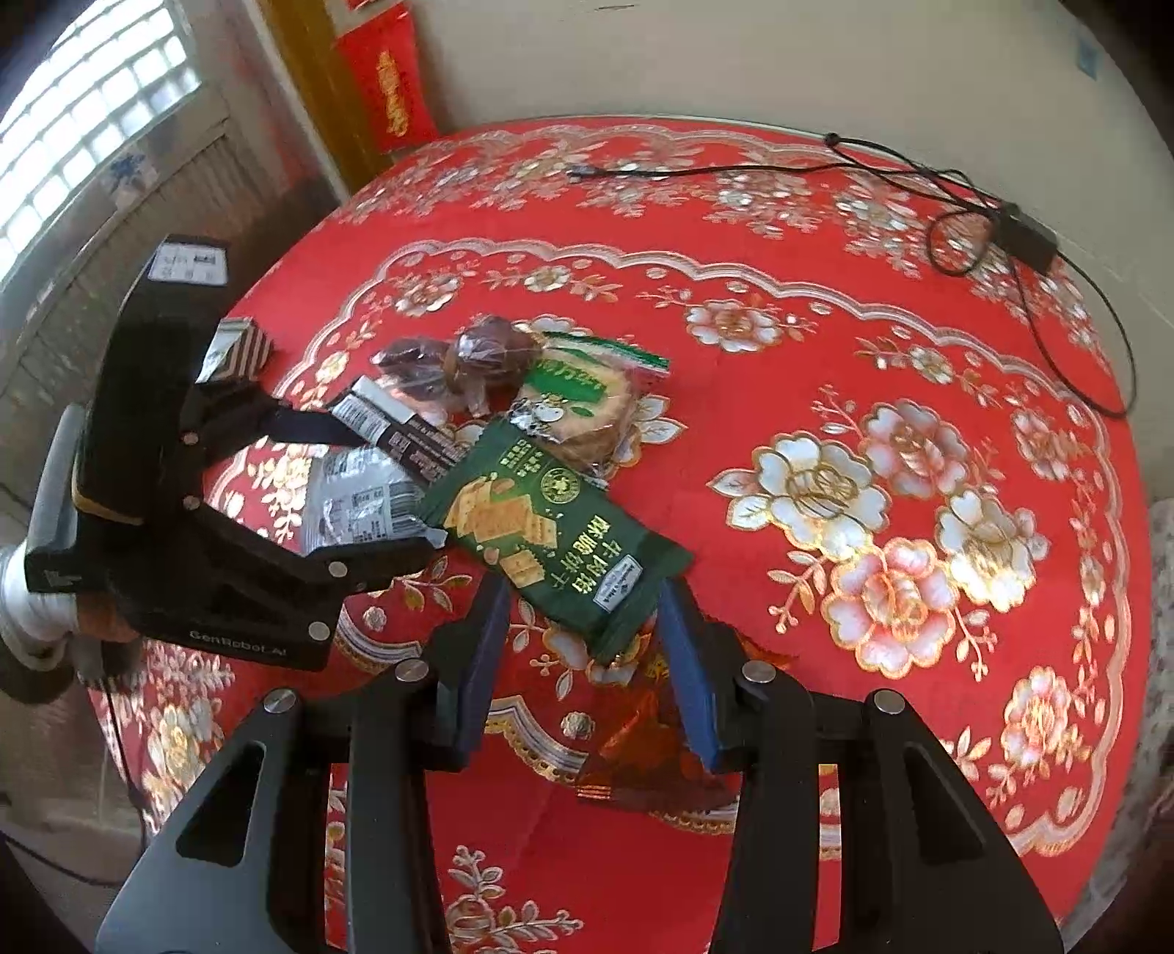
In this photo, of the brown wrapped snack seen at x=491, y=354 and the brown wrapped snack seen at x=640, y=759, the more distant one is the brown wrapped snack seen at x=491, y=354.
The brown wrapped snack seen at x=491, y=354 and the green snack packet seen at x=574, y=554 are 88 millimeters apart.
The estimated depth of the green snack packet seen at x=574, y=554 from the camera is 159 millimeters.
